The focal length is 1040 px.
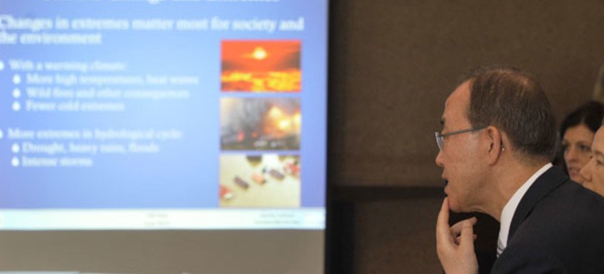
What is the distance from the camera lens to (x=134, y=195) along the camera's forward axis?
233 inches

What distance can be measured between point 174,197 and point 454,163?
12.1 ft

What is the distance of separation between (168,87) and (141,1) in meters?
0.51

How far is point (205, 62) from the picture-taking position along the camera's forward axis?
5.94m

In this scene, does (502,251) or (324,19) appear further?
(324,19)

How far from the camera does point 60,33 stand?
19.3ft

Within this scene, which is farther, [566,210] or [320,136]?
[320,136]

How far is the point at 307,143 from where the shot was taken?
593 cm

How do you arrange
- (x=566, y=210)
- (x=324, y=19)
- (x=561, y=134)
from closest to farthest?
(x=566, y=210), (x=561, y=134), (x=324, y=19)

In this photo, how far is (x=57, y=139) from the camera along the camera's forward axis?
5.90 meters

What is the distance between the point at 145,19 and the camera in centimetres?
593

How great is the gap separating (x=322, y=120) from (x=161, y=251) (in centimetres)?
118

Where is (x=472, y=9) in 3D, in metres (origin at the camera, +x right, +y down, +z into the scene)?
(1.01, -0.76, 6.21)

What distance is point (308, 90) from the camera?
594 centimetres

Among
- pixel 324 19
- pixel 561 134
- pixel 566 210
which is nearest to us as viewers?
pixel 566 210

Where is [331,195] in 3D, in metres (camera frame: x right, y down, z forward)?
(0.17, 0.34, 5.96)

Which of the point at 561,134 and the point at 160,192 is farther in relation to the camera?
the point at 160,192

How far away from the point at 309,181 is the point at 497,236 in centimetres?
302

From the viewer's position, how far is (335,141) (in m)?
6.26

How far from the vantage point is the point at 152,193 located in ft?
19.4

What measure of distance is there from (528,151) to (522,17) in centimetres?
405

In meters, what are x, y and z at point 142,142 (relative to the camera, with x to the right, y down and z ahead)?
(-0.91, 0.03, 5.93)

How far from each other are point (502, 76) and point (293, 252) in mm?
3738
